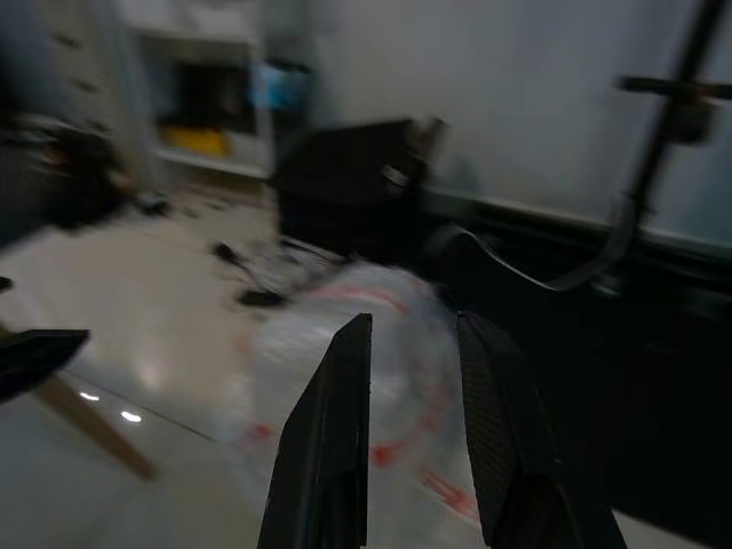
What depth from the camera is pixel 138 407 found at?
1056 millimetres

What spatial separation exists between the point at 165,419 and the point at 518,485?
3.650ft

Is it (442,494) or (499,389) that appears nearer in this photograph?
(499,389)

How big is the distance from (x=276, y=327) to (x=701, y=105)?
99.8 centimetres

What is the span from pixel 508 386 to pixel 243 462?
0.940 m

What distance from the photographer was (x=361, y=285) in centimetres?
92.7

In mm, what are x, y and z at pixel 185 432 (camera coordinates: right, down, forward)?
(-392, 354, 1001)

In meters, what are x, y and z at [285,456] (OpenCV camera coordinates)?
(-0.013, 0.030, 0.074)

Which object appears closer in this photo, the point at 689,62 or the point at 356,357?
the point at 356,357

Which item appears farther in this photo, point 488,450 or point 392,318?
point 392,318

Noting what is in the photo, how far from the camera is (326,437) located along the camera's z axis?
0.070 meters

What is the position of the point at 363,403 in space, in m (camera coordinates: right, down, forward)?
(-0.001, 0.023, 0.079)

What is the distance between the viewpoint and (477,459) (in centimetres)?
8.7

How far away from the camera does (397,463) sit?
0.731 m

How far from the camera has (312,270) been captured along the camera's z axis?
4.686 feet

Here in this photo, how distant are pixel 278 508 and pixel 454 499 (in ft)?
2.804

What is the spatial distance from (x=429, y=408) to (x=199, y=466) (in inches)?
19.84

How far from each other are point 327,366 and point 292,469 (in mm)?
22

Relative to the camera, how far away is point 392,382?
0.745 m

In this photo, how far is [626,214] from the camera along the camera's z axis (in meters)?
1.212

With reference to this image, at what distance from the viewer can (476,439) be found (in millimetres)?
87
